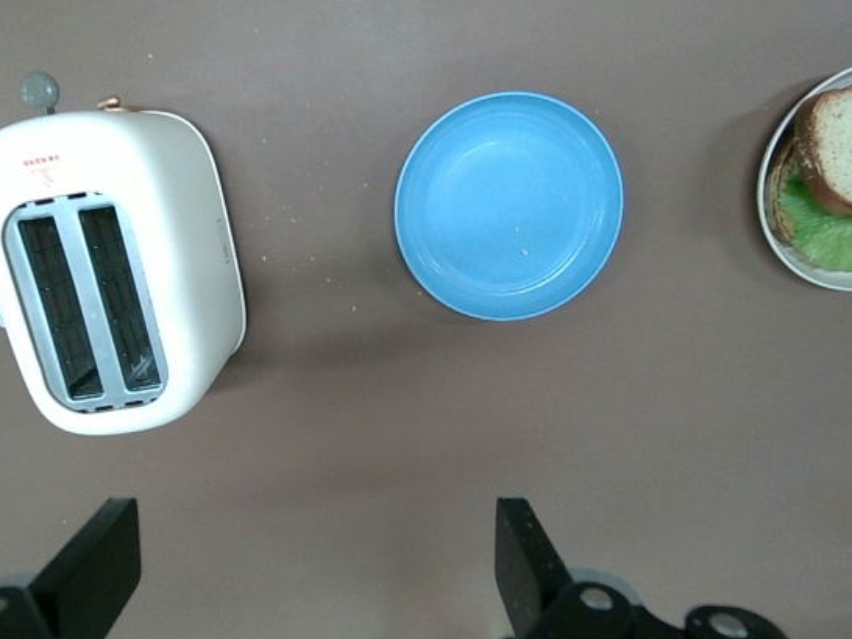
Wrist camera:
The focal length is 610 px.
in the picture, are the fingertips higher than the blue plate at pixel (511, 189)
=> no
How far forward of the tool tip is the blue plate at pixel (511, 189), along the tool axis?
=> 15.2 in
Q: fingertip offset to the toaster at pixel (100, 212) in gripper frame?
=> 6.5 in left, 3.5 in up and 10.1 in forward
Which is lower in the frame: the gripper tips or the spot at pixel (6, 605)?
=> the spot at pixel (6, 605)
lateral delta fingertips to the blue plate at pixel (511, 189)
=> 5.7 in right
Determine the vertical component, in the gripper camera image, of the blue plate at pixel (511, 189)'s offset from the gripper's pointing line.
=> 4.4 in up
